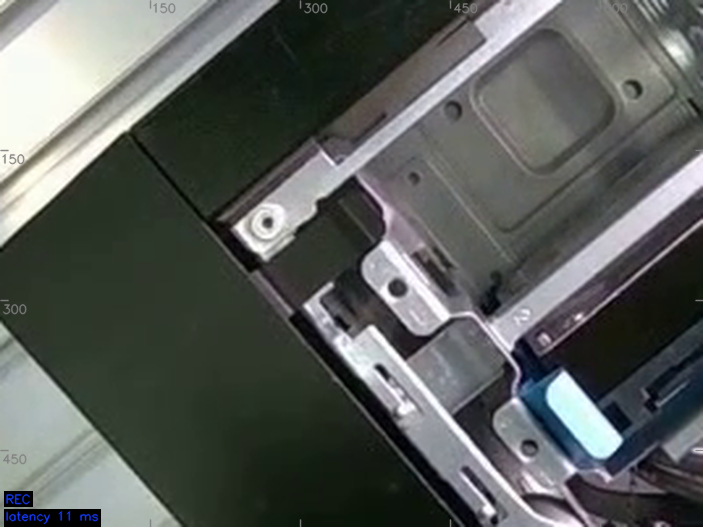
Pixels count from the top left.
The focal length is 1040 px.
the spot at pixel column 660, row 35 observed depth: 13 inches
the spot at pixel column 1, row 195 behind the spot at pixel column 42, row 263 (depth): 7 inches
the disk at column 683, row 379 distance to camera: 7 inches
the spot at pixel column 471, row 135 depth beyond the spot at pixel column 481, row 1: 7 inches
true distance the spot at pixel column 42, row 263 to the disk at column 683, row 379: 4 inches
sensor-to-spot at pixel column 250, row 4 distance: 13 inches
